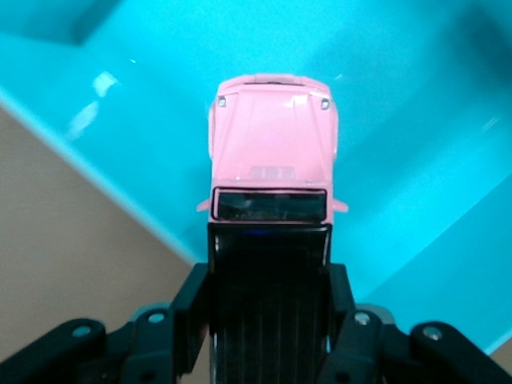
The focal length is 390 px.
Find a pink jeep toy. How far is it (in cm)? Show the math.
Position in the image: (273, 123)
Edges: (272, 221), (275, 75)
Apparent size = √((275 − 272)² + (221 − 75)²) = 146 px
Real size ≈ 5.6 cm
Distance from the camera = focal length × real size / apparent size = 390 × 5.6 / 146 = 15.0 cm
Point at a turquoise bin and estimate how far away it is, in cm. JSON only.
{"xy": [455, 19], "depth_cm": 27.0}
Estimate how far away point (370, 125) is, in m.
0.29
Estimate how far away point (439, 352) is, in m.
0.10
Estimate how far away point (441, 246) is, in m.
0.30
